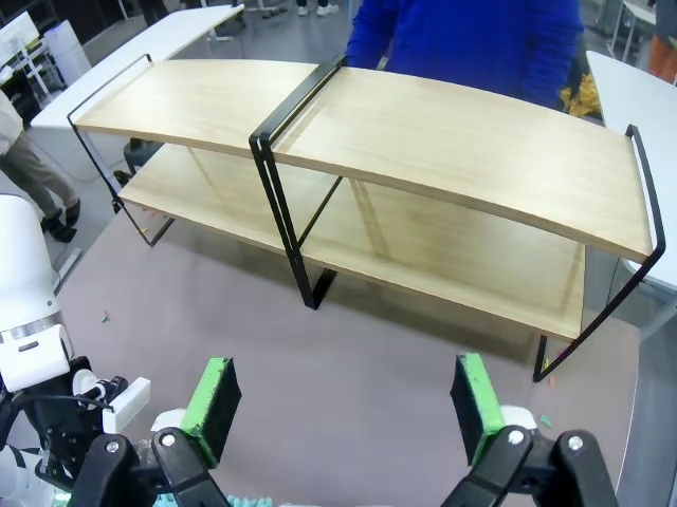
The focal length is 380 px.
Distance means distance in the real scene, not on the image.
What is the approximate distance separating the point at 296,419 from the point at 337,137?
1.364ft

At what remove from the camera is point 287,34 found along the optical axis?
295.3 cm

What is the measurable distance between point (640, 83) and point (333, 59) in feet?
4.512

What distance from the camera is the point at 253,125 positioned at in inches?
16.35

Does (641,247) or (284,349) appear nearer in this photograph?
(641,247)

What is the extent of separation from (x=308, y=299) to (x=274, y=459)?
10.55 inches

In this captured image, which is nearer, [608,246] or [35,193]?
[608,246]

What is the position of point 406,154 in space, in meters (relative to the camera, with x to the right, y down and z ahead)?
(0.066, -0.104, 0.360)

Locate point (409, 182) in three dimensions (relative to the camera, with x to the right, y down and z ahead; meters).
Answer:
(0.065, -0.072, 0.339)

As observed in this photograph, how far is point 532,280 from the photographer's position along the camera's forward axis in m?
0.466

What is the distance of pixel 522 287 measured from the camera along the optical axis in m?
0.463

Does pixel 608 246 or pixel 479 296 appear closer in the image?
pixel 608 246

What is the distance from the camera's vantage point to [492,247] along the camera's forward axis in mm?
504

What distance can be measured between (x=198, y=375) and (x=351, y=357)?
0.872 feet

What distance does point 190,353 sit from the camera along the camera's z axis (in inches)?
24.79

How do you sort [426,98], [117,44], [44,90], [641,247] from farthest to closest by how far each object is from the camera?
[117,44], [44,90], [426,98], [641,247]

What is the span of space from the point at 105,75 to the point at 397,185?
72.32 inches

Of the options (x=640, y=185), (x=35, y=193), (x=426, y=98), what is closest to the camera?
(x=640, y=185)

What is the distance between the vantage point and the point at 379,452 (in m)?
0.512

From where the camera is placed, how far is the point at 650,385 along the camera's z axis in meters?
1.146

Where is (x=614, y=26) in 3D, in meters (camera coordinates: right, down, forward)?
(2.762, -2.356, 2.556)

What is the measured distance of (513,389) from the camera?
540 mm

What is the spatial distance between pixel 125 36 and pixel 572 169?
5226 mm
